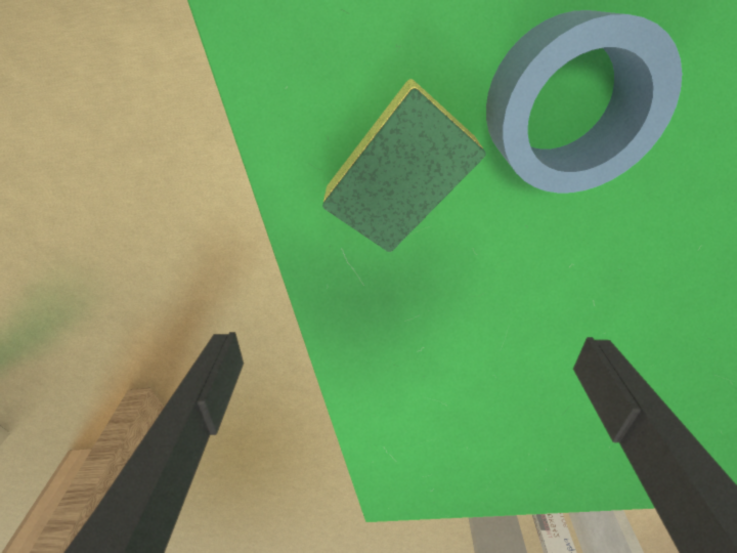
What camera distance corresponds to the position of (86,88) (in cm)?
98.5

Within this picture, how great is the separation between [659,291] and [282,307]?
3.986 feet

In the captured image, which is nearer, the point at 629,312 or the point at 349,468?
the point at 629,312

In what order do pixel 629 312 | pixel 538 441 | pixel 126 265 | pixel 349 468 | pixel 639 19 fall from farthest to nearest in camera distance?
pixel 126 265 > pixel 349 468 > pixel 538 441 > pixel 629 312 > pixel 639 19

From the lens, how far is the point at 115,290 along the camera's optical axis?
4.555 feet

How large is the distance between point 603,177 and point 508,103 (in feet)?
0.302

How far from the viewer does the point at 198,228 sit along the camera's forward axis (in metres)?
1.232

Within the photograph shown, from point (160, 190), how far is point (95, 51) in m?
0.366

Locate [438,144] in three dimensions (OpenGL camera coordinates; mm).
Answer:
(49, 93, -270)

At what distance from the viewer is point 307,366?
5.355 feet

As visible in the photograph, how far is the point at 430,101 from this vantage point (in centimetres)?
25.4

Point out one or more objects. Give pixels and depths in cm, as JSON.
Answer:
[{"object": "sponge", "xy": [402, 168], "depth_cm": 28.0}]

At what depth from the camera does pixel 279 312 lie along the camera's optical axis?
144.9 cm

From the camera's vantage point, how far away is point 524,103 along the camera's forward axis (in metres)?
0.243

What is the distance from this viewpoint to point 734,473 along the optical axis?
62.2cm

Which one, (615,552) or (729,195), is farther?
(615,552)

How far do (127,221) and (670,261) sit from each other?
1365mm

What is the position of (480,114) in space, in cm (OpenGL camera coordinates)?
(8.5, 12.4, -29.2)
